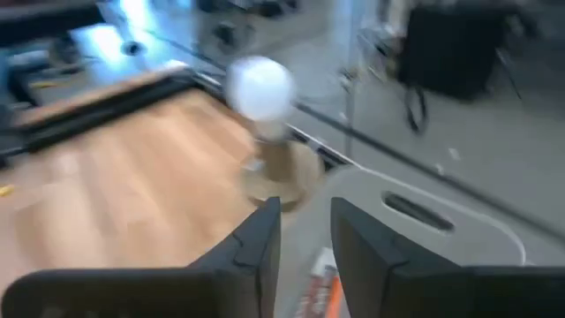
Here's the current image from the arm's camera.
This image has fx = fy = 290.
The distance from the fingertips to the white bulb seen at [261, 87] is 6.4 in.
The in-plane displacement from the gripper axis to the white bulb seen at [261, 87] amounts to 1.0 in to the left and 1.1 in up.
